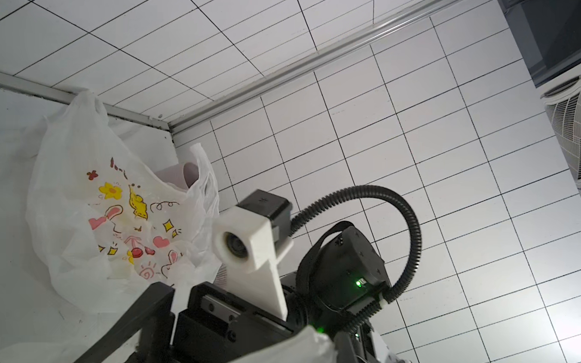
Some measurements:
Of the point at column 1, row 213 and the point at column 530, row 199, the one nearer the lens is the point at column 1, row 213.
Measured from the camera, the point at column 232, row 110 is 0.860 metres away.
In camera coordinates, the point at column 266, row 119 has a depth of 0.835 metres.
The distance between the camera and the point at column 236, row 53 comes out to 0.673 metres.
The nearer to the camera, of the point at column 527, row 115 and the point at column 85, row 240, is the point at column 85, row 240.
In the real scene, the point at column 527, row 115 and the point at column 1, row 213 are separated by 1.016 metres, point to point.
